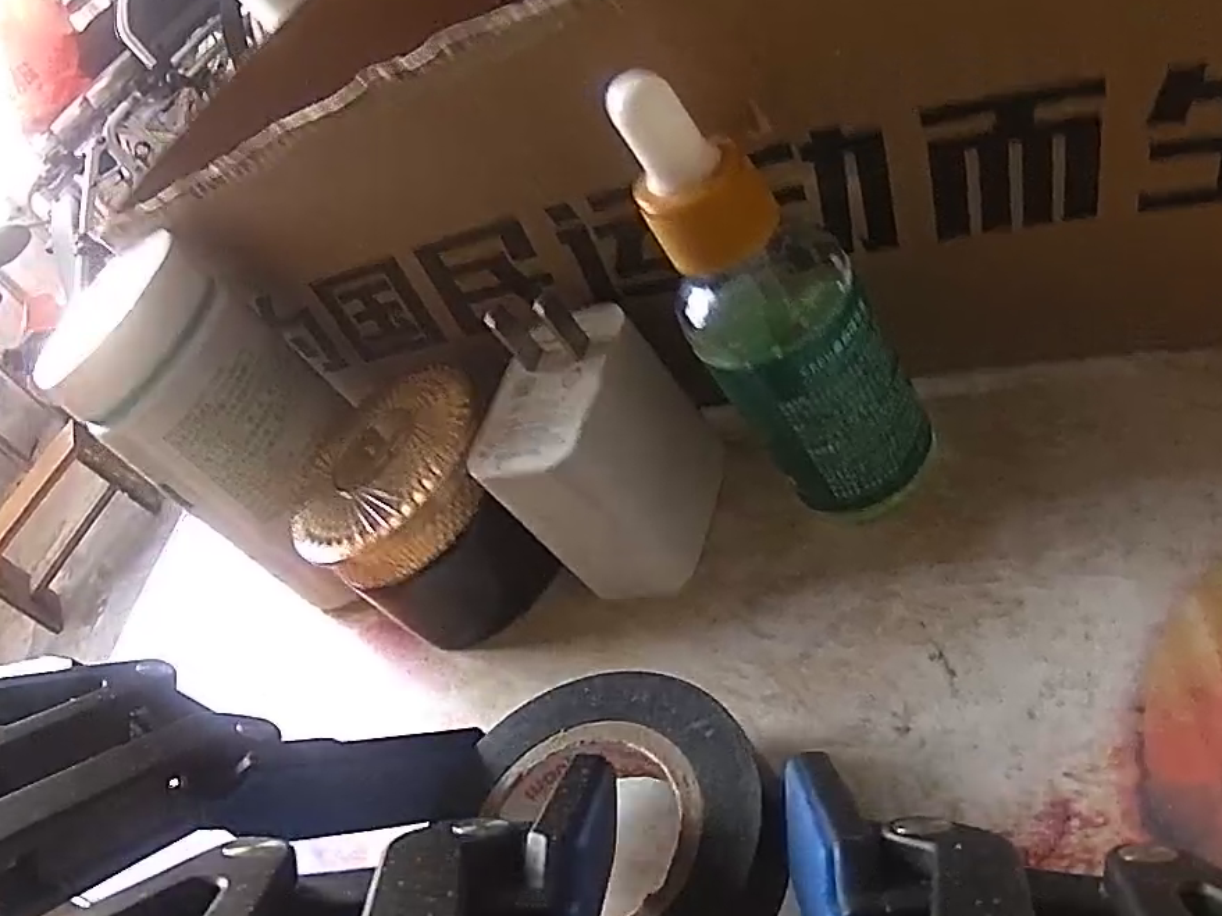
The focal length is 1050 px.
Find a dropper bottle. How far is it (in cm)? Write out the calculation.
Pixel: (775, 312)
Edge pixels: (688, 338), (830, 236)
Size in the image = √((830 − 688)² + (338 − 236)²) = 175 px
Actual size ≈ 3.2 cm
Distance = focal length × actual size / size in the image = 1050 × 3.2 / 175 = 19.2 cm
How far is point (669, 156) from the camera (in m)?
0.16
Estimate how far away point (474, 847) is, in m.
0.10
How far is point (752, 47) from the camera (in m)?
0.16
